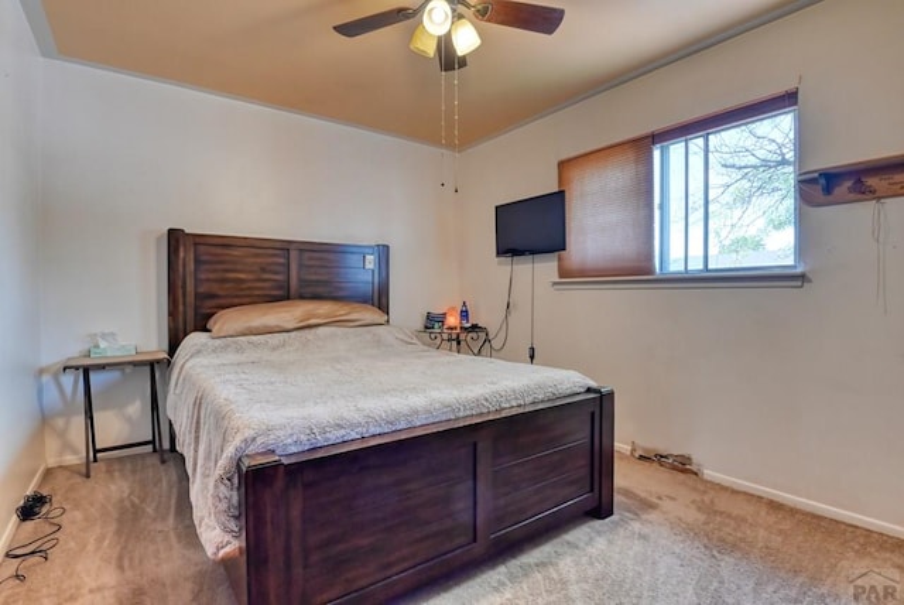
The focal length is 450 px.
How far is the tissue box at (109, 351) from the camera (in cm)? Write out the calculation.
Endpoints: (88, 352), (136, 349)
Actual size ~ 31.0 cm
Apparent size = sqrt((136 - 88)**2 + (352 - 349)**2) = 48 px
Depth = focal length * actual size / apparent size = 450 * 31.0 / 48 = 290.6 cm
